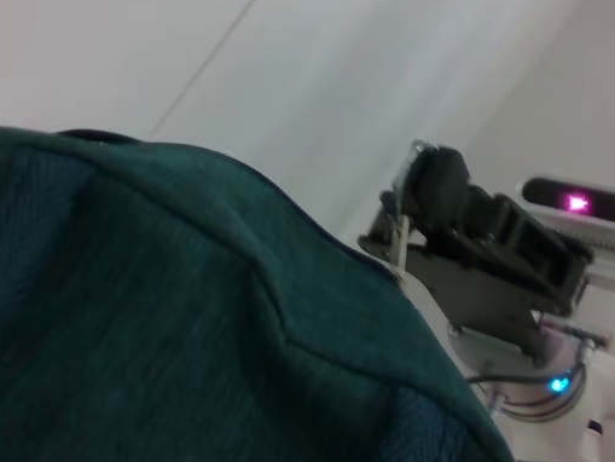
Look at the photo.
point (267, 4) range from camera	66.1 cm
point (245, 41) z distance from camera	67.2 cm
camera proximity point (139, 71) vs point (424, 40)	point (139, 71)
nearer item, point (93, 23) vs point (280, 30)	point (93, 23)
camera depth of point (284, 133)	85.4 cm
Euclidean point (284, 133)–point (93, 23)	36.5 cm
point (139, 71) distance from point (245, 41)	12.7 cm
